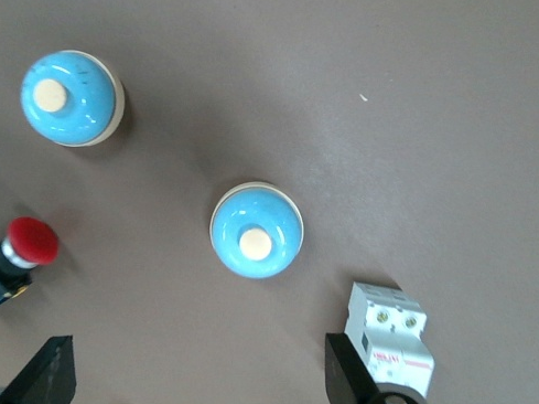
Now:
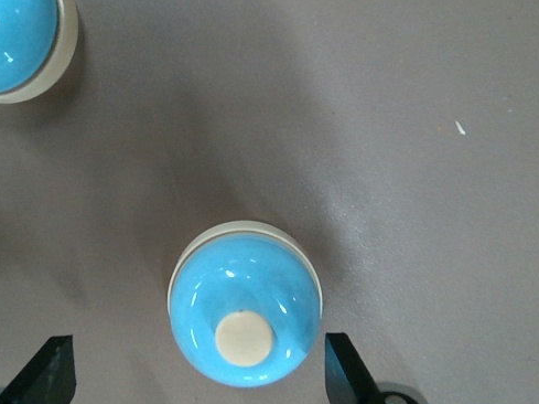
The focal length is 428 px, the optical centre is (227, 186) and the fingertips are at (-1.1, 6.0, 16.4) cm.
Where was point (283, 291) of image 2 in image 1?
[273, 214]
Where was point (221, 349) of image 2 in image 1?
[244, 253]
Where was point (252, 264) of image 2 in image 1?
[253, 203]
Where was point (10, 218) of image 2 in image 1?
[108, 212]
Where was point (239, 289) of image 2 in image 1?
[247, 218]
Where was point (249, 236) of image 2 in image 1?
[249, 189]
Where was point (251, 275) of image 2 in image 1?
[253, 209]
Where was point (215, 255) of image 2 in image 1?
[231, 204]
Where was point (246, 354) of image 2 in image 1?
[259, 253]
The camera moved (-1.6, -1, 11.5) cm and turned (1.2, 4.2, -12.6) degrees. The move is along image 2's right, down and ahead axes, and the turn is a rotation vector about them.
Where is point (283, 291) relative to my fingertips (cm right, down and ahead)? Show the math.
In image 1: (273, 214)
Lens distortion: small
Corrected for the turn = (273, 214) rotated by (-1.2, -4.2, 12.6) degrees = (234, 229)
Disparity in y = 229 - 291 = -62 px
Pixels from centre = 229 - 186 = 43 px
Depth = (focal length * move down - pixels from centre * move ahead) / disparity = (428 * (-1) - 43 * 11.5) / (-62) = (-428 - 494.5) / (-62) = -922.5 / (-62) = 14.9 cm
Right of the camera = (x - centre x) * depth / focal length = (283 - 227) * 14.9 / 428 = 1.9 cm
Down from the camera = (y - centre y) * depth / focal length = (291 - 186) * 14.9 / 428 = 3.7 cm
From the fingertips = (right, down, depth) - fingertips = (1.9, 3.7, 14.9) - (-1.1, 6.0, 16.4) = (3.0, -2.3, -1.5) cm
Between the fingers? no
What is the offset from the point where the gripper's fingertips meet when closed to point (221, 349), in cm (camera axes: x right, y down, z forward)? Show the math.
In image 1: (244, 253)
Lens distortion: small
Corrected for the turn = (244, 253) rotated by (-1.2, -4.2, 12.6) degrees = (197, 261)
Disparity in y = 261 - 349 = -88 px
Pixels from centre = 261 - 186 = 75 px
Depth = (focal length * move down - pixels from centre * move ahead) / disparity = (428 * (-1) - 75 * 11.5) / (-88) = (-428 - 862.5) / (-88) = -1290.5 / (-88) = 14.7 cm
Right of the camera = (x - centre x) * depth / focal length = (221 - 227) * 14.7 / 428 = -0.2 cm
Down from the camera = (y - centre y) * depth / focal length = (349 - 186) * 14.7 / 428 = 5.6 cm
From the fingertips = (right, down, depth) - fingertips = (-0.2, 5.6, 14.7) - (-1.1, 6.0, 16.4) = (0.9, -0.4, -1.7) cm
Between the fingers? yes
